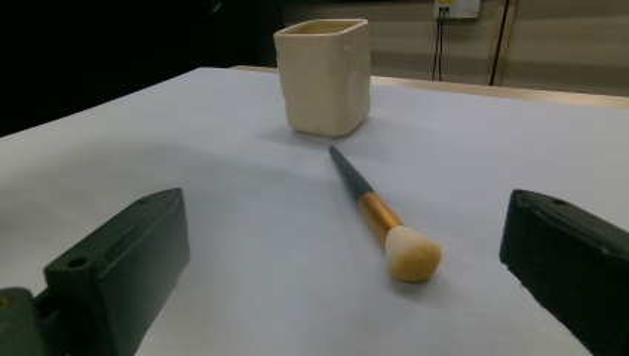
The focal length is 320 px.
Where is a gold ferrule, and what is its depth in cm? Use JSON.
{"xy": [383, 220], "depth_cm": 21.5}
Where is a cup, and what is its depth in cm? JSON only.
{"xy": [322, 46], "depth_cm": 29.6}
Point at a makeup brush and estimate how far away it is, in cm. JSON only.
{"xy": [411, 251], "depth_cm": 17.8}
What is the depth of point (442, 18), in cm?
132.2
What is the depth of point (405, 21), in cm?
141.5
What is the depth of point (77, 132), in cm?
45.7
